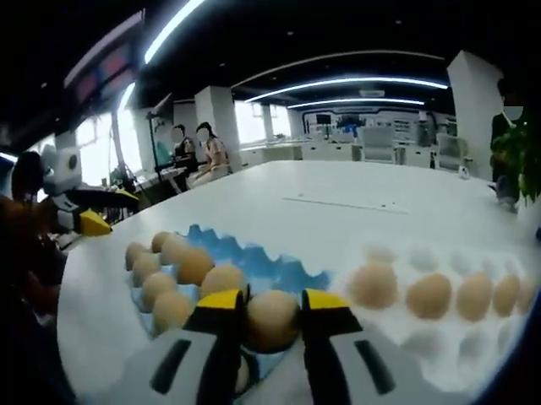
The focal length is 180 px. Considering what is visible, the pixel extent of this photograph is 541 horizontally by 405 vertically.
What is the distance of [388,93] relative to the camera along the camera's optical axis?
4.09 meters

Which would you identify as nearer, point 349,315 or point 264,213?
point 349,315

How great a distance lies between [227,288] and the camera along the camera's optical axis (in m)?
0.12

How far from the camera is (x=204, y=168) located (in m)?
2.14

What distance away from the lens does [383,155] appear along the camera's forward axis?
6.326ft

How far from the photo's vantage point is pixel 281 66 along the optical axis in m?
2.99

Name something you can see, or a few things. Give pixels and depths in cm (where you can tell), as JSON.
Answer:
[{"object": "white tray", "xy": [397, 341]}, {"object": "egg tray", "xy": [279, 272], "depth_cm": 16.7}, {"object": "counter", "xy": [356, 190], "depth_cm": 42.8}]

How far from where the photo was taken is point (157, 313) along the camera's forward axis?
0.297ft

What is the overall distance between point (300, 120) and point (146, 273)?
705.0 cm

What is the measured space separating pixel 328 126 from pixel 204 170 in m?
4.56

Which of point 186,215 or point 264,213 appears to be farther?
point 186,215

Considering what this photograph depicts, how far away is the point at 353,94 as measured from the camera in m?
4.77

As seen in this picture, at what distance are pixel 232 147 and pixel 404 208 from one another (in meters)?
4.48

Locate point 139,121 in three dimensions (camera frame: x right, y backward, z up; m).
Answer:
(-3.258, -3.019, 2.116)

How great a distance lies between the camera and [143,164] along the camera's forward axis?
3329 millimetres

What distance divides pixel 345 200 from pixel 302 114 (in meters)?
6.73

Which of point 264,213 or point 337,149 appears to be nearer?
point 264,213

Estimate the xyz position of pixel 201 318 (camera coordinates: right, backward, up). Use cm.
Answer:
(-3.2, -6.5, -5.0)
